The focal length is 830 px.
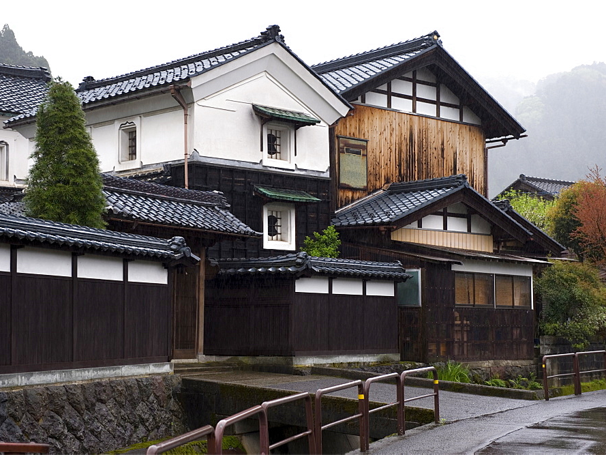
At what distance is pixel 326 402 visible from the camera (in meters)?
16.3

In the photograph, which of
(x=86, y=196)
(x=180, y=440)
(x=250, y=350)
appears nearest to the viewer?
(x=180, y=440)

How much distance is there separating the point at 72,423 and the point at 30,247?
325cm

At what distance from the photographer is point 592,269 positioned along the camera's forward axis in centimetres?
3079

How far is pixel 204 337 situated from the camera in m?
22.6

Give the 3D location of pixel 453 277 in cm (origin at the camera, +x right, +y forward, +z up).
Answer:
(457, 2518, -151)

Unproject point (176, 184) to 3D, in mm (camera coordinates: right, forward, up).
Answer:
(-3658, 23851, 1239)

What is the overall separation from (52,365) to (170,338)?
18.0 ft

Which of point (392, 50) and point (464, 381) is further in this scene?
point (392, 50)

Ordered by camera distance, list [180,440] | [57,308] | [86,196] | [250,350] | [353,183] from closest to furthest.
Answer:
[180,440], [57,308], [86,196], [250,350], [353,183]

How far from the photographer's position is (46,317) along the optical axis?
48.0 ft

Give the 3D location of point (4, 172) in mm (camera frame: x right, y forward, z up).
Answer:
(-11161, 30831, 2064)

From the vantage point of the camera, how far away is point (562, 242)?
36.8m

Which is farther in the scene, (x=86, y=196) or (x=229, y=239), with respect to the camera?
(x=229, y=239)

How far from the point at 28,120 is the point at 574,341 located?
818 inches

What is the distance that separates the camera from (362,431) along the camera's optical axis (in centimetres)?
1235

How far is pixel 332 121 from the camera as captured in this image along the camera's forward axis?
87.6 ft

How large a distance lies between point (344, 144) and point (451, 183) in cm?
392

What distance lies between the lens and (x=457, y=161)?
1276 inches

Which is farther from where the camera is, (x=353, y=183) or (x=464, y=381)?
(x=353, y=183)

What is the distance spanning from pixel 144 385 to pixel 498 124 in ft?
69.1

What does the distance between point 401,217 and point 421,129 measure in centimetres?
692

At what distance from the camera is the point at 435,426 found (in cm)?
1457
